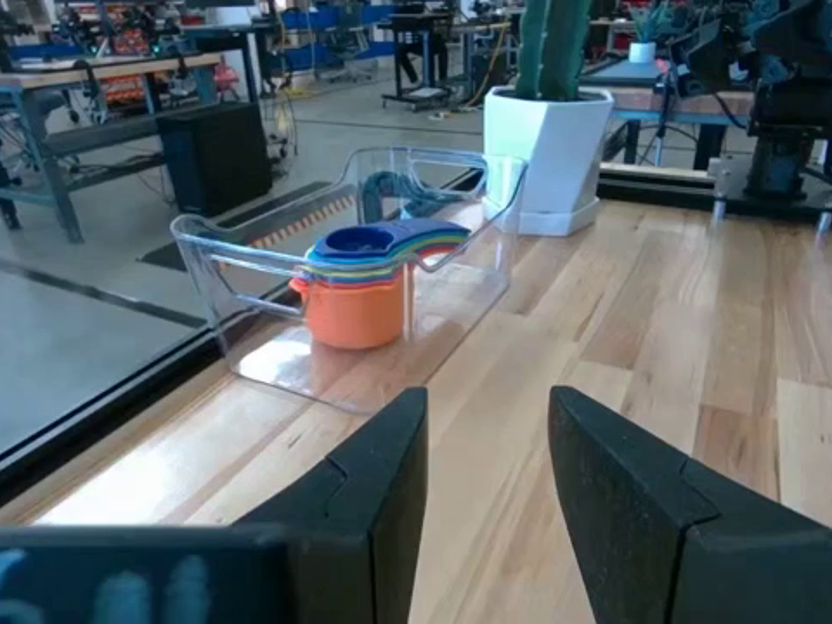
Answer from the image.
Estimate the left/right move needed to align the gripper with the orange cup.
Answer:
7.3 cm to the left
